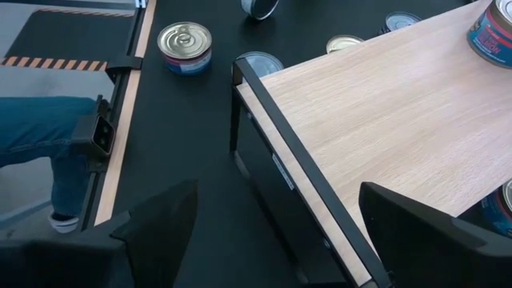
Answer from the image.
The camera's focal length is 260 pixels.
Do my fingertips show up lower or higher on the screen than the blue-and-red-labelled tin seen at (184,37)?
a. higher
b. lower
b. lower
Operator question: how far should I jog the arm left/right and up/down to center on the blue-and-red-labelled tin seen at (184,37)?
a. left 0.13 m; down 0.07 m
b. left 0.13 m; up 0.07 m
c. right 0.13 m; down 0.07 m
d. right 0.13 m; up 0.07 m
b. left 0.13 m; up 0.07 m
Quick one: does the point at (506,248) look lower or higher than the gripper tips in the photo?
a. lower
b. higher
a. lower
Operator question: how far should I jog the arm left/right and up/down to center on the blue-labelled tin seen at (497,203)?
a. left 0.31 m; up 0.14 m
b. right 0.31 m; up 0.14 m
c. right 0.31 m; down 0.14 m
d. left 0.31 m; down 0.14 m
c. right 0.31 m; down 0.14 m
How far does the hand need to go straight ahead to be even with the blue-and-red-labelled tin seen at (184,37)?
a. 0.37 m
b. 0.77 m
a. 0.37 m
